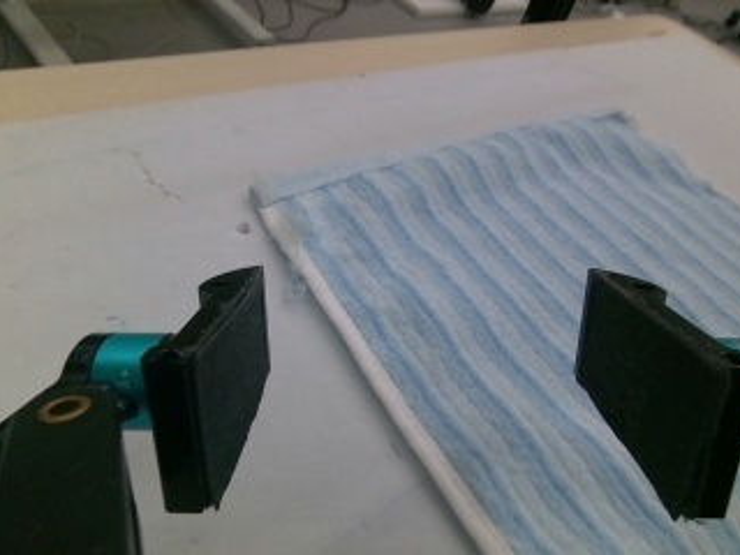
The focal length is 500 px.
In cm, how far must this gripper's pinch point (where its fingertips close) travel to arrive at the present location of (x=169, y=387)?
6.0

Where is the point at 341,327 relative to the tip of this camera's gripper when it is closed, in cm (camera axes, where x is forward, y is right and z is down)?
(6.3, -2.1, 1.0)

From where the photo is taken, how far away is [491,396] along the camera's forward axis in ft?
0.561

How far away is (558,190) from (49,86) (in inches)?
10.05

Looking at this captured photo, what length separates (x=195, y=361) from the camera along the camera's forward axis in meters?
0.068

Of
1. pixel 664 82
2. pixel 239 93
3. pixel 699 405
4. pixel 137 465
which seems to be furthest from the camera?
pixel 664 82

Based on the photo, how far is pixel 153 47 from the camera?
149.1 centimetres

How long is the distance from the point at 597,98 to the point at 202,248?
0.300 m

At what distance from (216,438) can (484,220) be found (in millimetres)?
185

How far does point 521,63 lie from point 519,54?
0.016 meters

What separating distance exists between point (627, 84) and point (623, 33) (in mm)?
121

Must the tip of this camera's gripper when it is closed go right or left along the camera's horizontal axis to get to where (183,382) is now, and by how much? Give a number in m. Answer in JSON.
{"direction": "left", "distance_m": 0.035}

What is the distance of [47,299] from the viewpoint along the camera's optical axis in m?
0.161

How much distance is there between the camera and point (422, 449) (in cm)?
15.3

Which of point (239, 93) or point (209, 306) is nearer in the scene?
point (209, 306)

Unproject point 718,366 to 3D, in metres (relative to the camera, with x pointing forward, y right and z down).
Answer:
(0.068, 0.048, 0.012)

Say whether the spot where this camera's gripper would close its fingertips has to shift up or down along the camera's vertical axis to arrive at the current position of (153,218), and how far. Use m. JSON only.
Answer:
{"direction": "up", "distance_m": 0.030}

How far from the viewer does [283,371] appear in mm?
161

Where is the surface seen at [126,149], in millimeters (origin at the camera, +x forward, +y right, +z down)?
(215, -104, -55)

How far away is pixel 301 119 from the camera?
0.257 metres

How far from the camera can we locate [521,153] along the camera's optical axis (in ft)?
0.899

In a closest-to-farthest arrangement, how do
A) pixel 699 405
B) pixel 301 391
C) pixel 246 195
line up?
pixel 699 405, pixel 301 391, pixel 246 195

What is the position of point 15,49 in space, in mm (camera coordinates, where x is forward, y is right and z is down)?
(1346, -953, -612)

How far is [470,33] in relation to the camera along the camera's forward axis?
1.262ft

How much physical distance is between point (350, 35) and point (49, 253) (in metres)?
1.818

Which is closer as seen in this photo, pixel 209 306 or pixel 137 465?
pixel 209 306

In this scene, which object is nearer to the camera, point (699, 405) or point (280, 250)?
point (699, 405)
